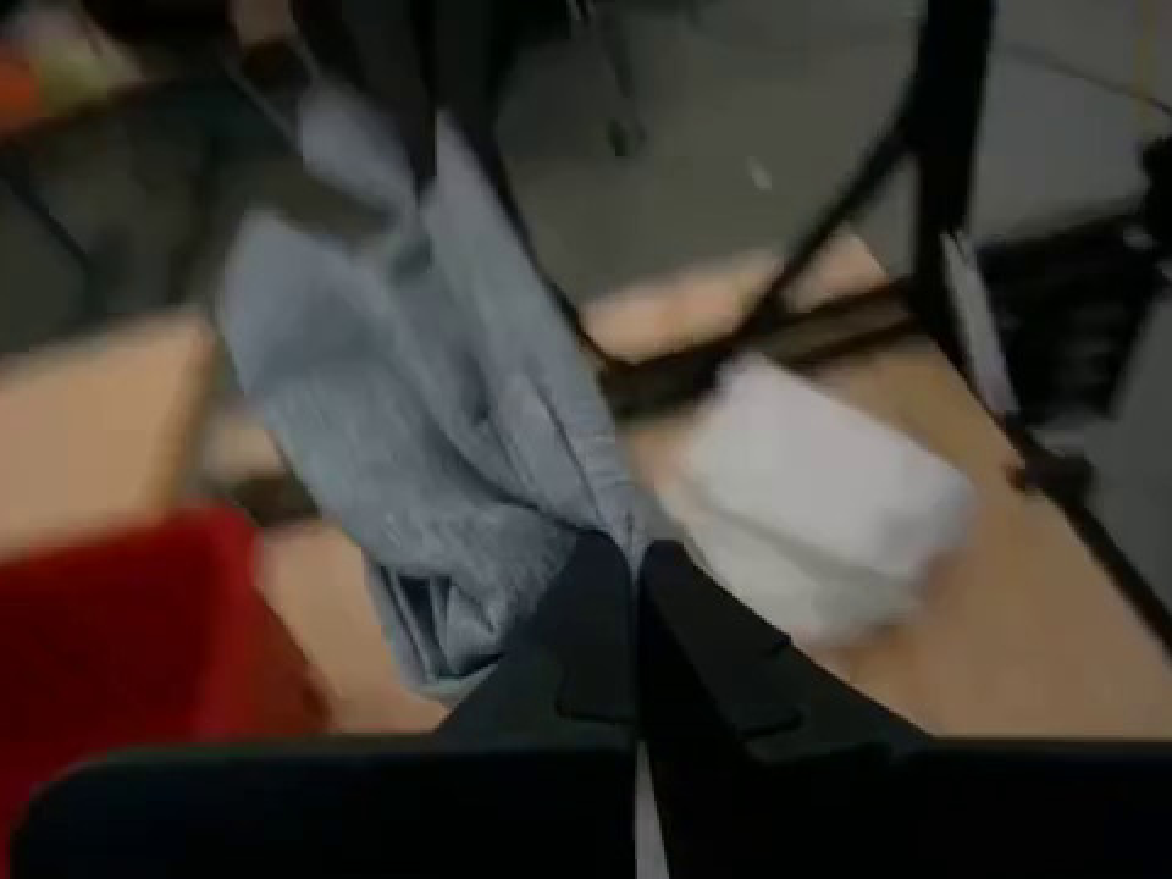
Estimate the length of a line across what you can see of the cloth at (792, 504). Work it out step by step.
Actual size ≈ 19.6 cm
Opposite edges: (686, 445), (921, 576)
Size in the image = √((921 − 686)² + (576 − 445)²) = 269 px
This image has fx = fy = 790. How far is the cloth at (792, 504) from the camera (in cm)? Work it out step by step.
Distance from the camera = focal length × actual size ÷ size in the image = 790 × 19.6 ÷ 269 = 57.6 cm
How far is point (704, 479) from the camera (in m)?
0.608
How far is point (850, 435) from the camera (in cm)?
59.1
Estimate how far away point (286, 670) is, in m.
0.561
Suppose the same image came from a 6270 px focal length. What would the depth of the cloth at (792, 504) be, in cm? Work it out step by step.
Distance from the camera = focal length × actual size ÷ size in the image = 6270 × 19.6 ÷ 269 = 456.8 cm
